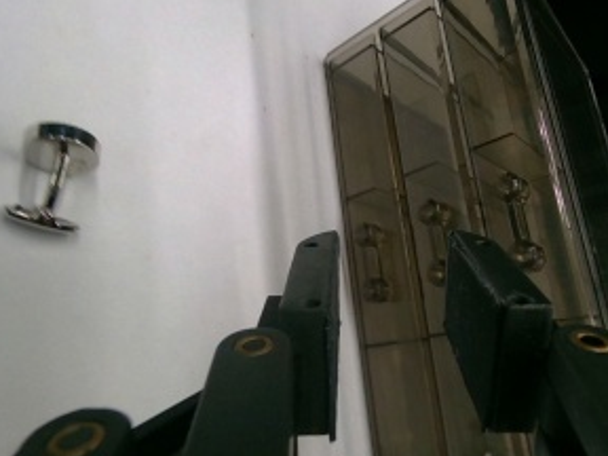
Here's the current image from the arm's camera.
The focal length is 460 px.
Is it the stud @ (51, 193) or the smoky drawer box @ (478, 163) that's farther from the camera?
the smoky drawer box
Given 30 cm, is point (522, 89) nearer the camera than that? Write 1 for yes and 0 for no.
1
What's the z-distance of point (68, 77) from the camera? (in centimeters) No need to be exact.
15 cm
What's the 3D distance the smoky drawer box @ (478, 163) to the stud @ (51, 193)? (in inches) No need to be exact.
6 in
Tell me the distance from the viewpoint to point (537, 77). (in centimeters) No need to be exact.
17 cm
